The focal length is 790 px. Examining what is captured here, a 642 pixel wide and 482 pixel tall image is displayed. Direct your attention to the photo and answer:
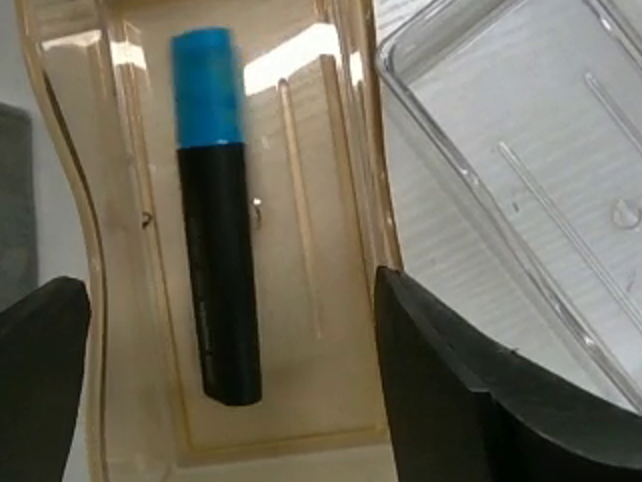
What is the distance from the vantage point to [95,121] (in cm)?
22.3

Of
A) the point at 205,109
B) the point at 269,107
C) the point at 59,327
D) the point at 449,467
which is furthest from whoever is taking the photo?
the point at 269,107

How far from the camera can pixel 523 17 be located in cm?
23.4

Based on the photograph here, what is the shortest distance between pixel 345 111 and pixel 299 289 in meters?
0.055

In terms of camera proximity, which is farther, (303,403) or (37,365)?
(303,403)

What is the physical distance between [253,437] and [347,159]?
3.52 inches

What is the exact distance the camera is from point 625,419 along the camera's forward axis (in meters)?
0.084

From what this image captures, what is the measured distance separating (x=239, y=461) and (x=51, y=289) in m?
0.130

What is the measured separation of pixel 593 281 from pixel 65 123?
0.158m

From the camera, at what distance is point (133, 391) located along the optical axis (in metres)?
0.217

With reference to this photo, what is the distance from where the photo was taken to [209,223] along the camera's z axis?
0.218 meters

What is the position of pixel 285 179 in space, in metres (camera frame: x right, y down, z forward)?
(-0.011, -0.019, 0.237)

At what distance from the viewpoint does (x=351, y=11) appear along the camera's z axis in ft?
0.585

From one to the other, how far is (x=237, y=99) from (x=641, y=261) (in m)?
0.128

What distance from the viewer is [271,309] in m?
0.241

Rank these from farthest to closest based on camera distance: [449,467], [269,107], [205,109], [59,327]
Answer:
1. [269,107]
2. [205,109]
3. [59,327]
4. [449,467]

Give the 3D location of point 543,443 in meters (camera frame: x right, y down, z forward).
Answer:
(0.020, 0.018, 0.073)

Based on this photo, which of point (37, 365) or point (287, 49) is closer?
point (37, 365)

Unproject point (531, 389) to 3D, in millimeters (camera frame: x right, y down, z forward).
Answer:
(24, 17, 93)

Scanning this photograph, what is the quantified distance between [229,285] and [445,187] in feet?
0.232

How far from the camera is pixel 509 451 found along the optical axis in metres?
0.075

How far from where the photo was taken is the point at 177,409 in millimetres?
244
